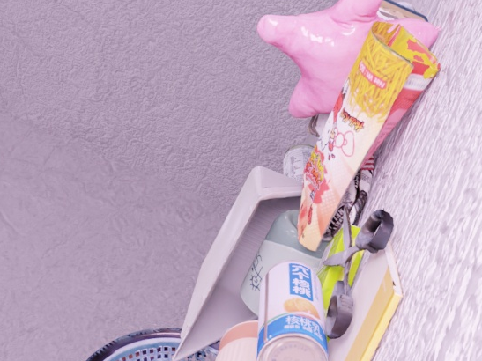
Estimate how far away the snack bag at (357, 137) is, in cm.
78.1
